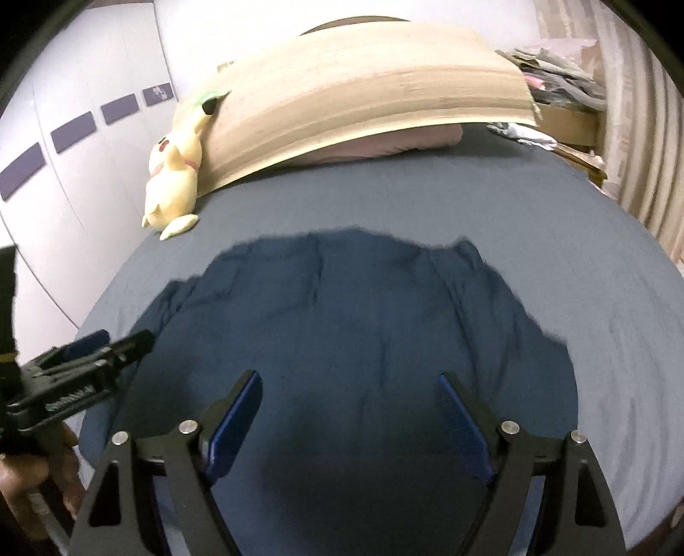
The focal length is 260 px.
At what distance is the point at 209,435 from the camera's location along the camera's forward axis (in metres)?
0.067

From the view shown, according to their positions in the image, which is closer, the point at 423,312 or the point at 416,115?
the point at 423,312

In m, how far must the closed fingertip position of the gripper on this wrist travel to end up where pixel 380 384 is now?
0.054

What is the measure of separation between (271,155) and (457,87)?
1.676 feet

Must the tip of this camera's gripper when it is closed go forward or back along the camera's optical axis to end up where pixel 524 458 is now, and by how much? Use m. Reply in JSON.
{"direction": "back", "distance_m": 0.076}

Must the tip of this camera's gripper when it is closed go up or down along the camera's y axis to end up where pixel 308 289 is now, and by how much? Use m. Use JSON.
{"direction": "up", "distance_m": 0.045}

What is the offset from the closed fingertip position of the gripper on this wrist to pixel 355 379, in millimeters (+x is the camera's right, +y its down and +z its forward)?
(6, 20, 49)

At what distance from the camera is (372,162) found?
61.2 centimetres

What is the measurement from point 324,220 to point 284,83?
459mm

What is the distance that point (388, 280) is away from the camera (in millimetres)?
246

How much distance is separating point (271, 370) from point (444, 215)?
1.128ft

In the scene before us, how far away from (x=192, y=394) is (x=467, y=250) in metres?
0.307

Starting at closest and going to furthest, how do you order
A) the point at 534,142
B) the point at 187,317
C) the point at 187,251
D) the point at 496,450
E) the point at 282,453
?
the point at 496,450 < the point at 282,453 < the point at 187,317 < the point at 187,251 < the point at 534,142

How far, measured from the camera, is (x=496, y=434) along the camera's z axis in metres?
0.066

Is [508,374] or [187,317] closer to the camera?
[508,374]

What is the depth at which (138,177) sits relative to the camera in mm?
1109

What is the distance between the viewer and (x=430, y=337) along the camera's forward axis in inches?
7.63

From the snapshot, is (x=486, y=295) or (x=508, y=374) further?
(x=486, y=295)

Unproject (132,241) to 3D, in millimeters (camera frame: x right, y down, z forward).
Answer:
(-1250, -342, 1139)

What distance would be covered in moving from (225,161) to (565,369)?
2.768 ft

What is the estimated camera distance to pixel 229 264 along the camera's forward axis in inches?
11.34

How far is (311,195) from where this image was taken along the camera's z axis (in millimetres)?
515

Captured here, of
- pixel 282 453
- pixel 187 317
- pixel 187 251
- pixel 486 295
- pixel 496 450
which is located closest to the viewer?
pixel 496 450

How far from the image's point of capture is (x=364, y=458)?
5.58 inches

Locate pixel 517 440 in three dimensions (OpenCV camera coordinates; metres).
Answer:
(0.055, 0.045, 0.061)

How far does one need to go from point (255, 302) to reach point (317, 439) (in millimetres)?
140

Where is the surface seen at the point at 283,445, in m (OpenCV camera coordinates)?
(-0.041, 0.098, 0.154)
